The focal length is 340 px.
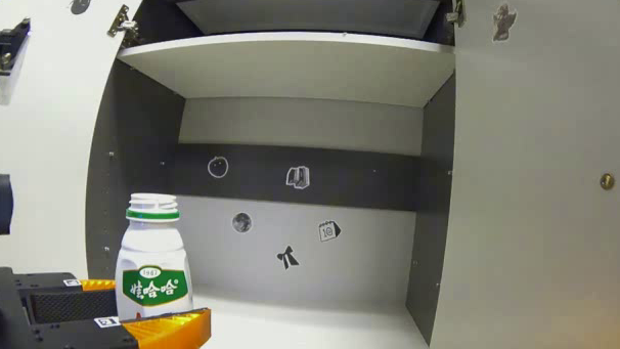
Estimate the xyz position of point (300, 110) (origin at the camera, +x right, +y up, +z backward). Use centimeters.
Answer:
(-2.1, 14.4, -63.1)

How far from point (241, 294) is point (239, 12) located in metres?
0.635

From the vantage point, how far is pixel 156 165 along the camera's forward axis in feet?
1.886

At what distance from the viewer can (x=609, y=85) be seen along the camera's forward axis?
0.107 meters

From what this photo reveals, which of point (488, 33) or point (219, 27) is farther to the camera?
point (219, 27)

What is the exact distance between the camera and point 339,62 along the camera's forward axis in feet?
1.481

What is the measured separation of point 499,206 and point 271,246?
459 mm

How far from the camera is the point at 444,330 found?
28.6cm

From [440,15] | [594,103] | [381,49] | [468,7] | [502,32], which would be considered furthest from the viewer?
[440,15]

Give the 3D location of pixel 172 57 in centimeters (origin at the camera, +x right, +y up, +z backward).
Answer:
(-21.6, 20.8, -44.4)

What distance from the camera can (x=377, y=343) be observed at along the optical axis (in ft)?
1.309

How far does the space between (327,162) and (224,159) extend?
204 mm

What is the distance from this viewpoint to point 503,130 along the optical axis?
8.91 inches

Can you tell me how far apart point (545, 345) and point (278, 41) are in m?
0.447

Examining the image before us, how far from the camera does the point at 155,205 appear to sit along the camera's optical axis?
8.62 inches

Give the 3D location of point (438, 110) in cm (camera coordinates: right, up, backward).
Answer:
(20.5, 12.5, -49.6)

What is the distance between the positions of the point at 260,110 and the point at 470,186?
46.4 cm

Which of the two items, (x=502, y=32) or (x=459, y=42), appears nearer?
(x=502, y=32)

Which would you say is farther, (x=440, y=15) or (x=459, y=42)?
(x=440, y=15)

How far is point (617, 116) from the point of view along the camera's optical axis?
10.3cm

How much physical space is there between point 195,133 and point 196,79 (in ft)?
0.473

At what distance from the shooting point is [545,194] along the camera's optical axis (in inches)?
6.42

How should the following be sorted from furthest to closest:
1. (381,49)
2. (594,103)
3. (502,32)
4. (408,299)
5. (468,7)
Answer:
1. (408,299)
2. (381,49)
3. (468,7)
4. (502,32)
5. (594,103)
